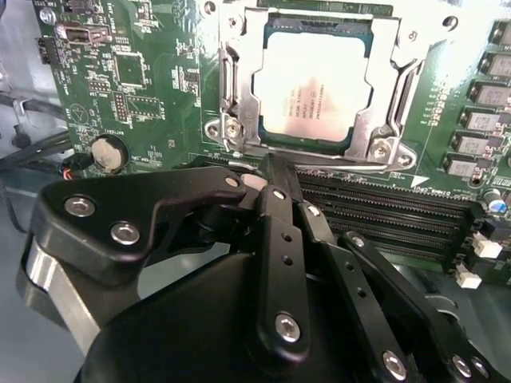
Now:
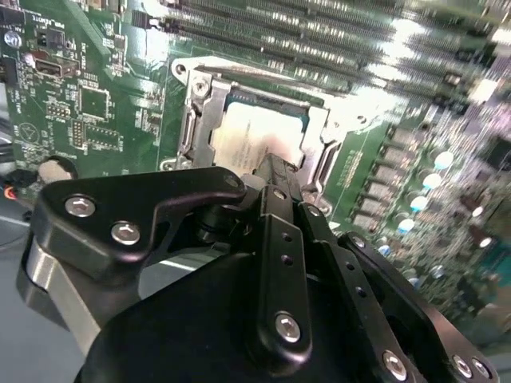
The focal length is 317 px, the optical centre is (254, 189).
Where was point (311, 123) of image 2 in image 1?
[377, 42]
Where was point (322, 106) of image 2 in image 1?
[390, 16]
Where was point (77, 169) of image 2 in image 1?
[126, 146]
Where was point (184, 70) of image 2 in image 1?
[213, 8]
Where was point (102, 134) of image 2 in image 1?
[143, 103]
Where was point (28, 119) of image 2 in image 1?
[76, 99]
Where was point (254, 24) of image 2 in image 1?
out of view
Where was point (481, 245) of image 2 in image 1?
out of view
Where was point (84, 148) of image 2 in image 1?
[128, 121]
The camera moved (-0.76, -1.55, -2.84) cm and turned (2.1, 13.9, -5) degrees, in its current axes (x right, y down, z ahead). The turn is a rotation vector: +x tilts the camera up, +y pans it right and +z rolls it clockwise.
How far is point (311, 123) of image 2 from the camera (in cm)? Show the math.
In image 1: (377, 42)
Lens distortion: small
With the camera's turn undone = (377, 42) rotated by (-2.1, -13.9, 5) degrees = (304, 72)
Disparity in y = 72 - 123 = -51 px
Pixels from centre = 72 - 189 = -117 px
Depth = (focal length · move down - pixels from centre · move ahead) / disparity = (317 · (-1.55) - (-117) · (-2.84)) / (-51) = (-491.35 - 332.28) / (-51) = -823.63 / (-51) = 16.1 cm
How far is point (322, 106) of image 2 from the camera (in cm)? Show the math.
In image 1: (390, 16)
Lens distortion: small
With the camera's turn undone = (390, 16) rotated by (-2.1, -13.9, 5) degrees = (317, 51)
Disparity in y = 51 - 106 = -55 px
Pixels from centre = 51 - 189 = -138 px
Depth = (focal length · move down - pixels from centre · move ahead) / disparity = (317 · (-1.55) - (-138) · (-2.84)) / (-55) = (-491.35 - 391.92) / (-55) = -883.27 / (-55) = 16.1 cm
